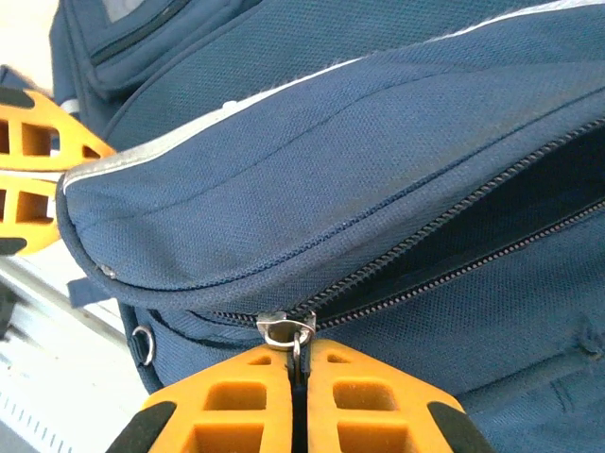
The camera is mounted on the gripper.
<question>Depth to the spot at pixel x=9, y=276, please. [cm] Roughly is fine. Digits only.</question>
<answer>35</answer>
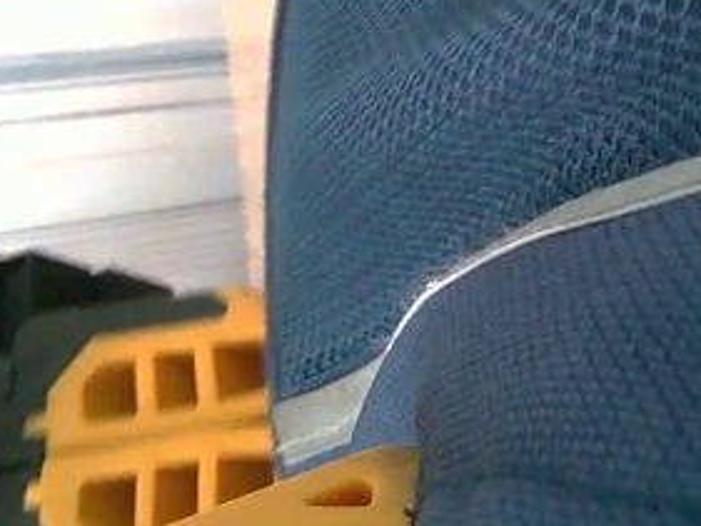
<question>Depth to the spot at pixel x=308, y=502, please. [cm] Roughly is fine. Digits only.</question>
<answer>8</answer>
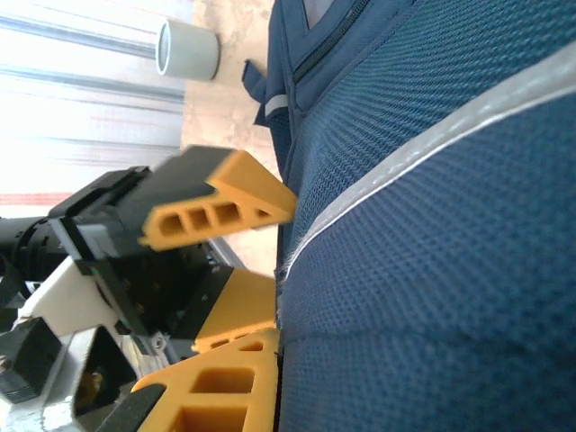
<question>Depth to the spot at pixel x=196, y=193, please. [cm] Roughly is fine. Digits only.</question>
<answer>13</answer>
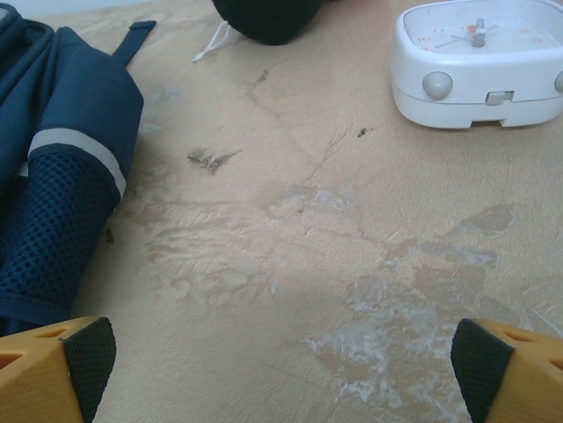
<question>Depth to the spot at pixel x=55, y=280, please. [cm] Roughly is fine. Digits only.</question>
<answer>14</answer>
